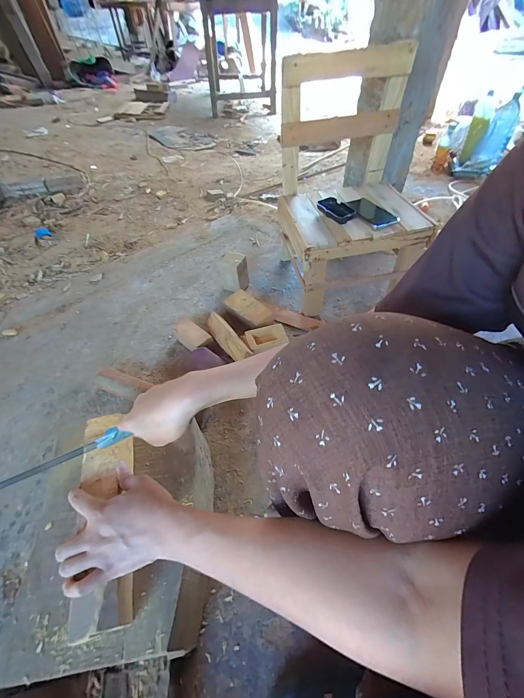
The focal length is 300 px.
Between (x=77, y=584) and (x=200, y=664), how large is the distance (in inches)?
10.22

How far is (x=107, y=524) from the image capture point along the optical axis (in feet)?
1.030

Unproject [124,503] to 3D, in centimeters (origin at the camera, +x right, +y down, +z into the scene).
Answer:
(-14.9, 16.8, 32.2)

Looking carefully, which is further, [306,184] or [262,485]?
[306,184]

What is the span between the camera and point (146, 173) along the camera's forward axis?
1.740 metres

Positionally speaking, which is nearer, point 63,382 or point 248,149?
point 63,382

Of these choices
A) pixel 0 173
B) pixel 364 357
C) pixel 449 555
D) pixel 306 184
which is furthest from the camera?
pixel 0 173

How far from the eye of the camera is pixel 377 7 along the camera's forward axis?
28.88 inches

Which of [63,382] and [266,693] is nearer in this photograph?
[266,693]

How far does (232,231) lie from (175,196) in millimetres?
517

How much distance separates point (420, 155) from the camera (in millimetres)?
1718

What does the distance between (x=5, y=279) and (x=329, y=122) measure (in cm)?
119.2

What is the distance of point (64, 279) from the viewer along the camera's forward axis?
1.060 meters

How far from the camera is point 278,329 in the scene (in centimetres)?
76.8

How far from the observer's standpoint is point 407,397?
0.130 metres

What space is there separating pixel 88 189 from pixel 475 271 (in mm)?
1901

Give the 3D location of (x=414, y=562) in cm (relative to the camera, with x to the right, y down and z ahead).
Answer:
(8.9, 12.4, 17.2)

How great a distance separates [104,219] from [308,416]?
5.206 feet

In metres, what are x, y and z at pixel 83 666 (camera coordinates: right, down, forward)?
(-0.186, 0.331, 0.308)

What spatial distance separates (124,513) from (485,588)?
314 millimetres

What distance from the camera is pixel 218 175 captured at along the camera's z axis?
66.12 inches

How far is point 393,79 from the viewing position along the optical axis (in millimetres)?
706

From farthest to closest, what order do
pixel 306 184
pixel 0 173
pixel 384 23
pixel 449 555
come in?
pixel 0 173, pixel 306 184, pixel 384 23, pixel 449 555
